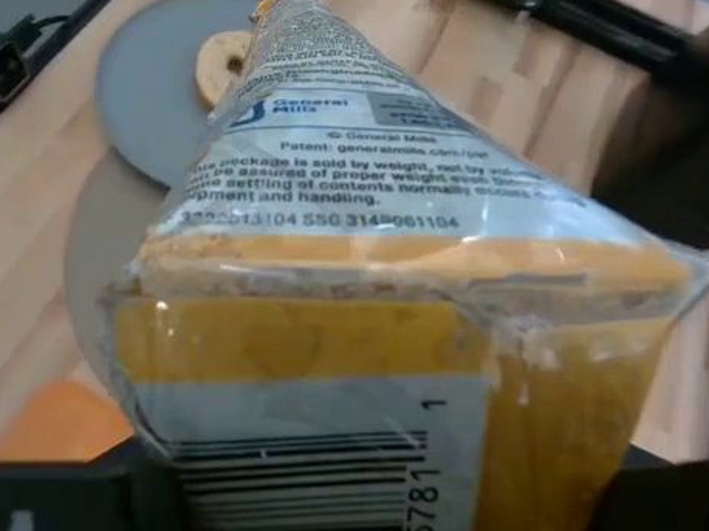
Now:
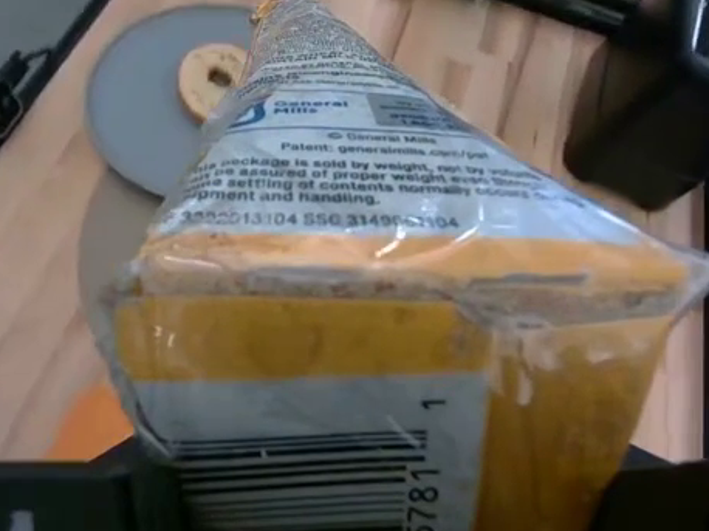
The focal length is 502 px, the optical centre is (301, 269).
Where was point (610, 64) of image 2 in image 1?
[650, 102]
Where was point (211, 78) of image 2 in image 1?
[230, 66]
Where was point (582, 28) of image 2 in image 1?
[625, 61]
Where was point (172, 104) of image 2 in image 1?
[186, 89]
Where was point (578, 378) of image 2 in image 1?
on the gripper
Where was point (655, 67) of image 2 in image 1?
[700, 109]
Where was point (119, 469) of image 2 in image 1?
on the gripper
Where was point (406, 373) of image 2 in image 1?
moved
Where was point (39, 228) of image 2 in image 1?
[30, 200]
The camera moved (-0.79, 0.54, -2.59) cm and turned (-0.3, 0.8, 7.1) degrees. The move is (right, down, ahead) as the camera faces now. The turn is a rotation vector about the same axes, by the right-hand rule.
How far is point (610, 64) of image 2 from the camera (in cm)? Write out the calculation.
Match in image 1: (650, 102)
Lens distortion: small
With the camera's turn undone = (650, 102) rotated by (0.3, -0.8, -7.1) degrees = (617, 59)
Shift in x = 617 - 610 = 7 px, too small to triangulate
Depth ≈ 56.8 cm
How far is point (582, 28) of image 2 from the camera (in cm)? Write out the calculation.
Match in image 1: (625, 61)
Lens distortion: small
With the camera's turn undone = (625, 61) rotated by (0.3, -0.8, -7.1) degrees = (588, 22)
Shift in x = 588 - 582 = 6 px, too small to triangulate
Depth ≈ 65.9 cm
